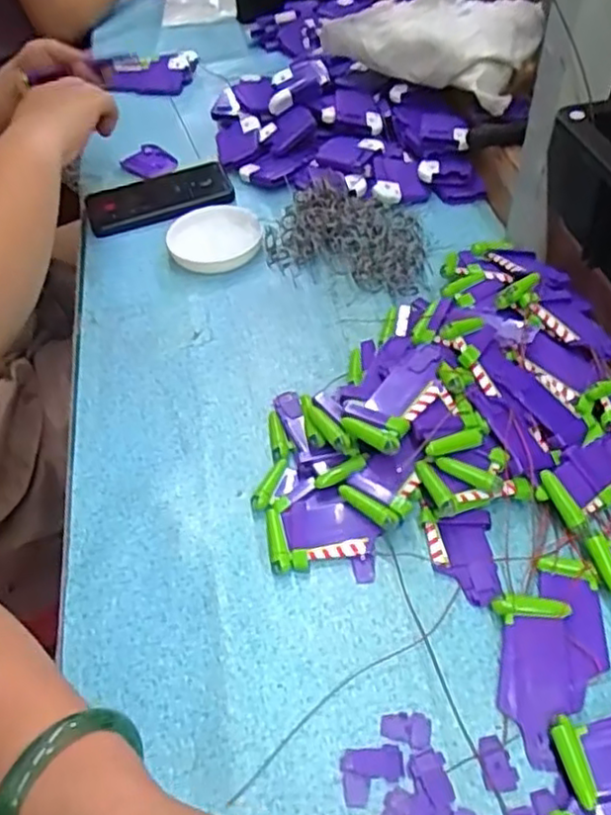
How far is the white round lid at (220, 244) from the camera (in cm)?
67.0
